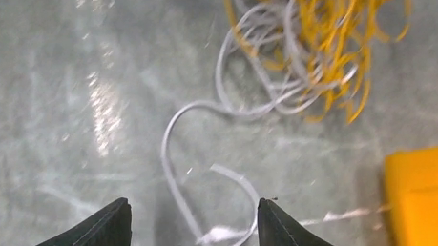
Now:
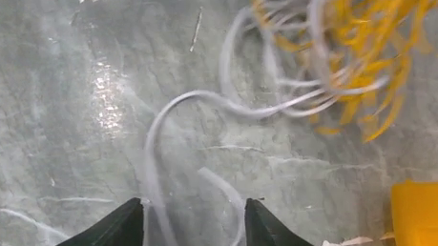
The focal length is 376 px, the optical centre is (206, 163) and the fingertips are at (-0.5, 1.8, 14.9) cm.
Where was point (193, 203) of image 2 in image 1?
[209, 180]
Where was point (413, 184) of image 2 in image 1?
[402, 153]
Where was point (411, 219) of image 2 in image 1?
[403, 183]
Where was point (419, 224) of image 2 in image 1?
[410, 187]
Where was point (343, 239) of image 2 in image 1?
[344, 211]
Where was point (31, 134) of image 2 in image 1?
[66, 120]
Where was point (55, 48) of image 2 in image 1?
[88, 44]
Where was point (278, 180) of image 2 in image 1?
[284, 158]
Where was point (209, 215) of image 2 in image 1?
[223, 191]
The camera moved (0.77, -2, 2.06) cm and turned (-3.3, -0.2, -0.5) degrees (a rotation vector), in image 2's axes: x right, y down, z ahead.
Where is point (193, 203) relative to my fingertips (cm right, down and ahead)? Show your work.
Match in image 1: (209, 180)
Lens distortion: small
With the camera's turn undone = (209, 180) rotated by (3.3, 0.2, 0.5) degrees = (210, 158)
Parallax in y = 158 - 203 = -45 px
Pixels from centre = 158 - 163 = -5 px
Depth = (focal length * move down - pixels from centre * move ahead) / parallax = (376 * (-2) - (-5) * 2.06) / (-45) = (-752 - (-10.3)) / (-45) = -741.7 / (-45) = 16.5 cm
Right of the camera = (x - centre x) * depth / focal length = (193 - 206) * 16.5 / 376 = -0.6 cm
Down from the camera = (y - centre y) * depth / focal length = (203 - 163) * 16.5 / 376 = 1.8 cm
Offset = (right, down, depth) - fingertips = (-0.6, 1.8, 16.5) - (-0.5, 1.8, 14.9) = (-0.1, 0.0, 1.6) cm
Is that point where the fingertips would close? maybe
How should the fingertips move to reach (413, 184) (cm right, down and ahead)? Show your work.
Match in image 1: (402, 153)
Lens distortion: small
With the camera's turn undone = (402, 153) rotated by (3.3, 0.2, 0.5) degrees = (404, 133)
Parallax in y = 133 - 184 = -51 px
Pixels from centre = 133 - 163 = -30 px
Depth = (focal length * move down - pixels from centre * move ahead) / parallax = (376 * (-2) - (-30) * 2.06) / (-51) = (-752 - (-61.8)) / (-51) = -690.2 / (-51) = 13.5 cm
Right of the camera = (x - centre x) * depth / focal length = (413 - 206) * 13.5 / 376 = 7.4 cm
Down from the camera = (y - centre y) * depth / focal length = (184 - 163) * 13.5 / 376 = 0.8 cm
Offset = (right, down, depth) - fingertips = (7.4, 0.8, 13.5) - (-0.5, 1.8, 14.9) = (7.9, -1.0, -1.4) cm
Is that point where the fingertips would close? no
